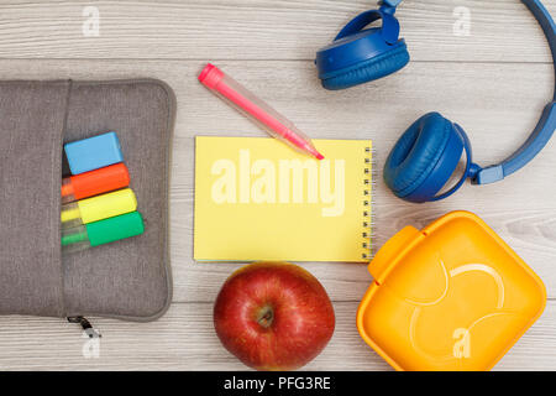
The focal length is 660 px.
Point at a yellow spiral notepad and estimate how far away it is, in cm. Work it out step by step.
Position in the image: (282, 201)
Edge pixels: (195, 198), (370, 203)
Apparent span = sqrt((370 - 195)^2 + (203 - 198)^2) = 175 px
Real span ≈ 14.7 cm
Distance from the camera = focal length * real span / apparent span = 660 * 14.7 / 175 = 55.4 cm
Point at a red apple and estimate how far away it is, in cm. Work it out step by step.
Position in the image: (273, 316)
Edge pixels: (215, 303), (332, 328)
Apparent span = sqrt((332 - 215)^2 + (328 - 303)^2) = 120 px
Real span ≈ 9.1 cm
Distance from the camera = focal length * real span / apparent span = 660 * 9.1 / 120 = 50.0 cm
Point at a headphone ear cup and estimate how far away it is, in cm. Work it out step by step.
Position in the image: (368, 69)
Edge pixels: (323, 86), (408, 55)
Apparent span = sqrt((408 - 323)^2 + (86 - 55)^2) = 90 px
Real span ≈ 7.0 cm
Distance from the camera = focal length * real span / apparent span = 660 * 7.0 / 90 = 51.3 cm
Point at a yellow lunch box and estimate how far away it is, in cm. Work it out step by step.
Position in the image: (449, 296)
Edge pixels: (357, 316), (538, 276)
Apparent span = sqrt((538 - 357)^2 + (316 - 276)^2) = 185 px
Real span ≈ 14.9 cm
Distance from the camera = focal length * real span / apparent span = 660 * 14.9 / 185 = 53.2 cm
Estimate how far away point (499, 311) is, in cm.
53.3
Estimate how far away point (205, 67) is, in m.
0.555
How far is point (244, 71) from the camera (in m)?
0.560
